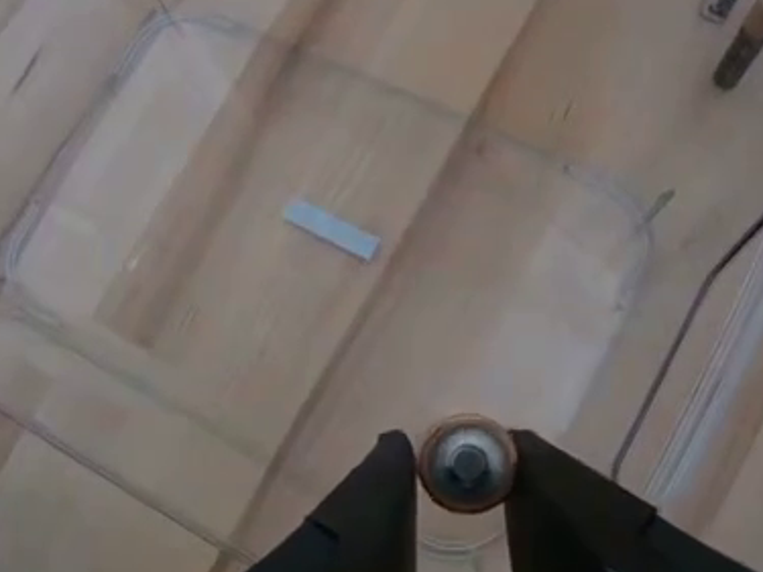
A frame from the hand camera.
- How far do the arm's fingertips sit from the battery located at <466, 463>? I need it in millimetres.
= 16
